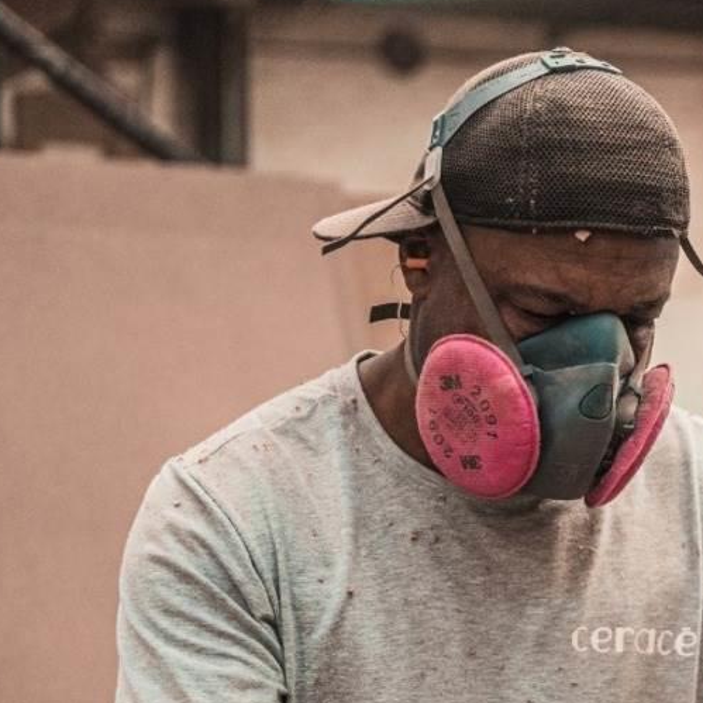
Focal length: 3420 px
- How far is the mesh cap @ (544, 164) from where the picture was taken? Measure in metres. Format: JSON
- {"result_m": 2.40}
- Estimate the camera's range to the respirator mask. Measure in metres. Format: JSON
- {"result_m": 2.39}
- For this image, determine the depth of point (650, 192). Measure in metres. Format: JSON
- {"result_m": 2.43}
